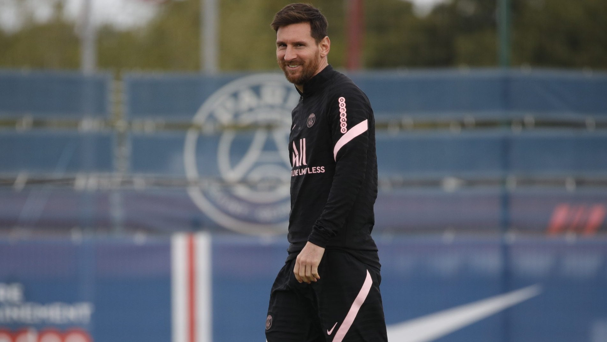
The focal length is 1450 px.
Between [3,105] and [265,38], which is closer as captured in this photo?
[3,105]

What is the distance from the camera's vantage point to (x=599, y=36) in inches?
1956

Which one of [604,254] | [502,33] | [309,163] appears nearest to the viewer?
[309,163]

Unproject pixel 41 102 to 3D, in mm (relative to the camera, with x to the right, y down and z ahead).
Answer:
(-2425, -636, 13430)

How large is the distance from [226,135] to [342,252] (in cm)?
712

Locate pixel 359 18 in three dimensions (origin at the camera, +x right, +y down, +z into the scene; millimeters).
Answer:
(1106, -3015, 28703)

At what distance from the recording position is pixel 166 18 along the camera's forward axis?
55.6 m

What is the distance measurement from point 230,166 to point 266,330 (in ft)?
22.5

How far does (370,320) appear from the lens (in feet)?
21.4

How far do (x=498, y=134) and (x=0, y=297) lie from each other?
464 cm

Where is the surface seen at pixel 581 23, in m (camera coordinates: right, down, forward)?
(9.95, -5.29, 51.91)

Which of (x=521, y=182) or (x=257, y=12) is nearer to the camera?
(x=521, y=182)

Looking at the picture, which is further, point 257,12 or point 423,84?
point 257,12

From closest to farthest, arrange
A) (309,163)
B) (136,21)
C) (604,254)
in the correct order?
1. (309,163)
2. (604,254)
3. (136,21)

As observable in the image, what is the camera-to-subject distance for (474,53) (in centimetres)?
5459

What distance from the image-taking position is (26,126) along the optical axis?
13.5m

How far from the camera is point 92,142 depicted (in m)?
13.3

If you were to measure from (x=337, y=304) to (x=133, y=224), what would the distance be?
7.12m

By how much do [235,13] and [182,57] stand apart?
12.4 feet

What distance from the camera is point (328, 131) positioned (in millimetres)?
6504

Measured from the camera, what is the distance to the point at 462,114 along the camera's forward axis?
13406 mm

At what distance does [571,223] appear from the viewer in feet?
42.2

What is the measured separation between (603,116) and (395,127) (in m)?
1.90
